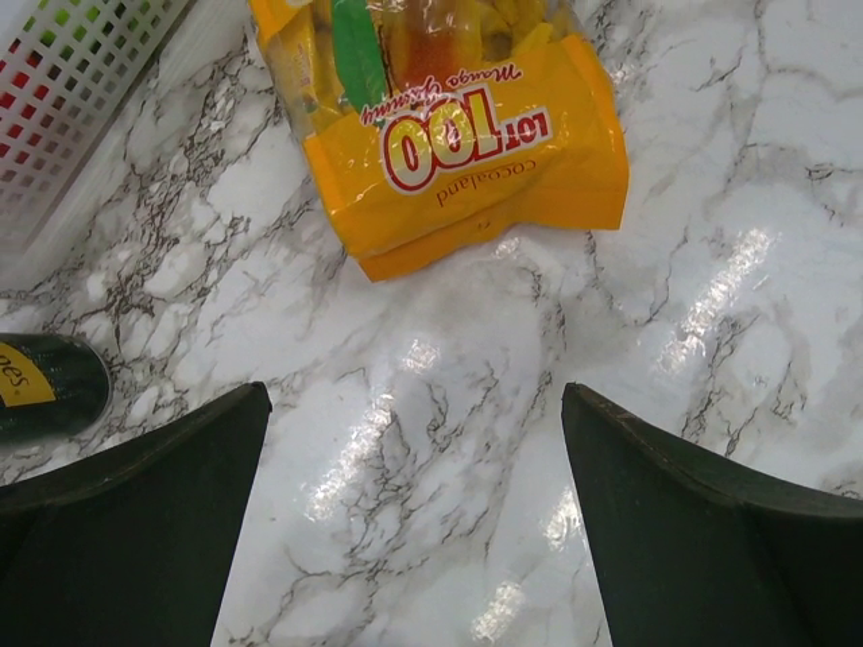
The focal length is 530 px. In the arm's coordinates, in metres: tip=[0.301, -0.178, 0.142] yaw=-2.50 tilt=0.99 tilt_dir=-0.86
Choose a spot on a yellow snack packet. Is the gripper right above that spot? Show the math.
Yellow snack packet: pixel (453, 121)
Going straight down, the gripper lands at: (448, 392)
Error right in the picture ≈ 0.008 m
Error up in the picture ≈ 0.105 m
Picture right, in the arm's axes = (cos(yaw), sin(yaw)) = (cos(-2.50), sin(-2.50)) = (-0.801, -0.598)
Picture up, in the arm's axes = (-sin(yaw), cos(yaw)) = (0.598, -0.801)
Move = error right × picture right + error up × picture up = 0.008 × (-0.801, -0.598) + 0.105 × (0.598, -0.801) = (0.056, -0.089) m
Target = tip + move = (0.301, -0.178) + (0.056, -0.089) = (0.357, -0.267) m
Length of the move = √(0.056² + (-0.089)²) = 0.105 m
Lined up (within 0.02 m)? 0.105 ≥ 0.02, so no
